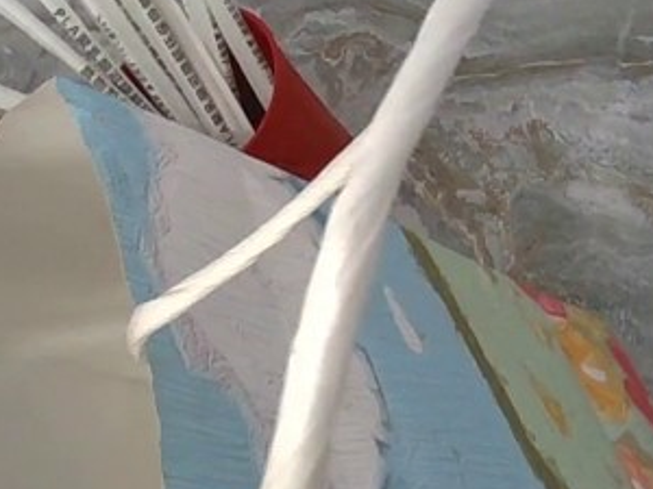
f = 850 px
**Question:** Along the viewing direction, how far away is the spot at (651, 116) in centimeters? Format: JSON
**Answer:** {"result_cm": 42.3}

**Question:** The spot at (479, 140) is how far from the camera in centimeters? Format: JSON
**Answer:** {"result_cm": 45.5}

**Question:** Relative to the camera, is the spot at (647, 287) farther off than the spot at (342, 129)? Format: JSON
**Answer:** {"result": false}

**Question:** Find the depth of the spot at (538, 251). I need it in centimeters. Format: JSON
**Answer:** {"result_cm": 42.1}

